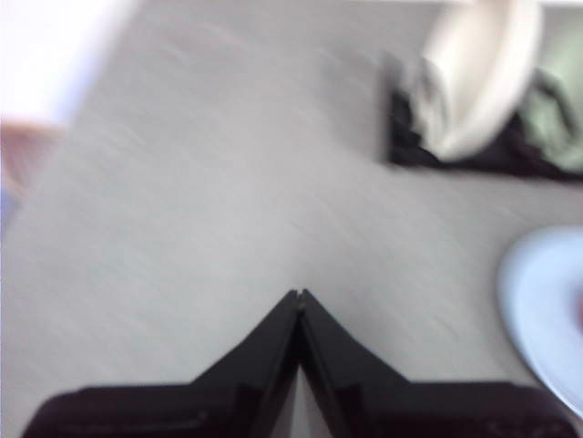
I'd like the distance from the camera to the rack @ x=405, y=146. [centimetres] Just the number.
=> 50.5
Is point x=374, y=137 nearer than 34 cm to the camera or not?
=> Nope
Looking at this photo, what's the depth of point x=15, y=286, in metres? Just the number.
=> 0.423
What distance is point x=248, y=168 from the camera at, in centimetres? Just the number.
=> 51.6
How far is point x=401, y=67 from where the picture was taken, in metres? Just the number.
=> 0.639
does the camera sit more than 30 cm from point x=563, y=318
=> Yep
